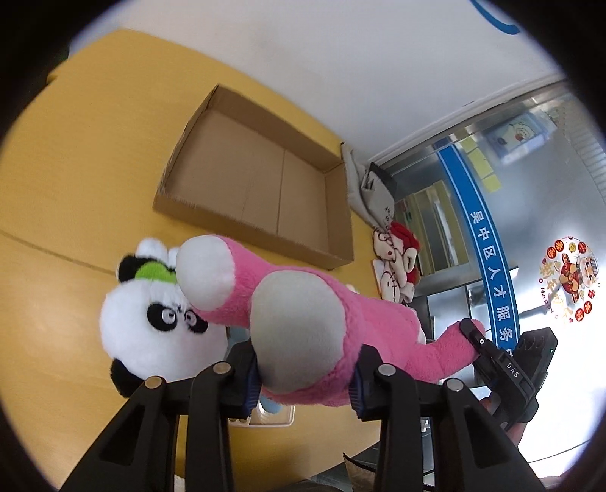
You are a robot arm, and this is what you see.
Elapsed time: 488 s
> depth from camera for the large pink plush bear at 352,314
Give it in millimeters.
approximately 102 mm
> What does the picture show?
A black gripper holds a pink and white plush toy over a yellow table, near a panda plush and an open box, with another gripper at the right.
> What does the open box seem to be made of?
Brown cardboard
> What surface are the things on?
They are on a yellow, wood-like tabletop.
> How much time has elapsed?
488 seconds
